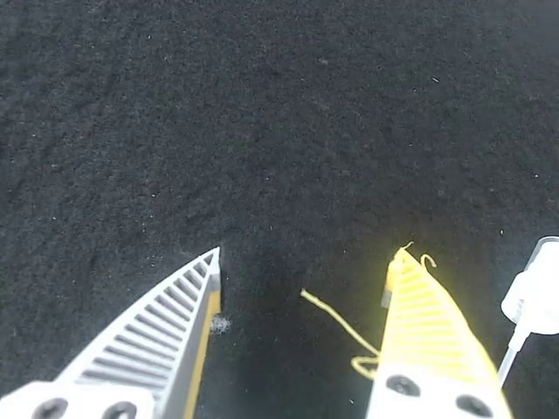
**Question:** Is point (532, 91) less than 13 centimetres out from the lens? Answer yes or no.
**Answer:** No.

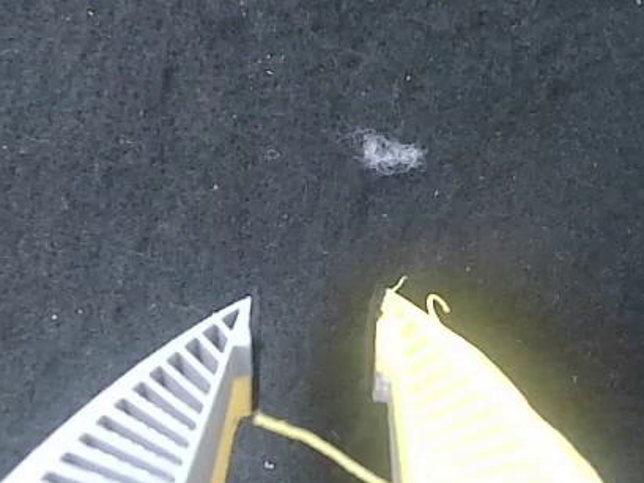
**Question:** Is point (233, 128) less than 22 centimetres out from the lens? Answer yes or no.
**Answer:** Yes.

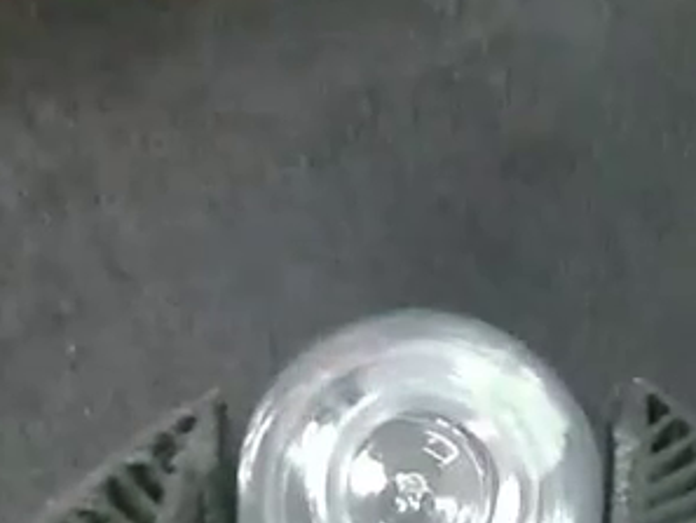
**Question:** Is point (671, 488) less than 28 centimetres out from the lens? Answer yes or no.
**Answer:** Yes.

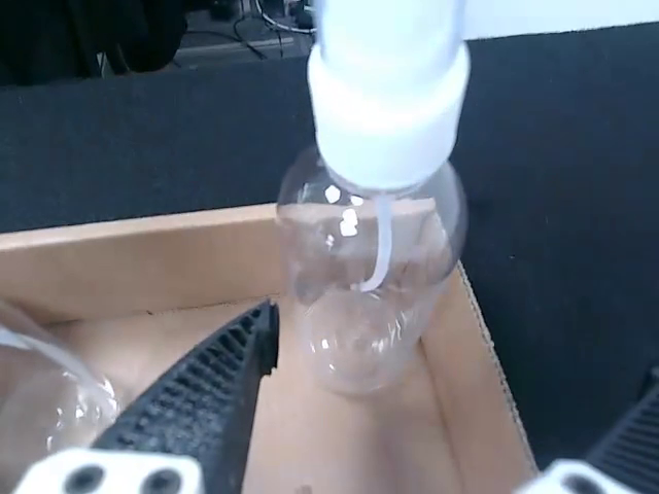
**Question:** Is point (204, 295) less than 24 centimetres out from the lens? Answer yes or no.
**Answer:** Yes.

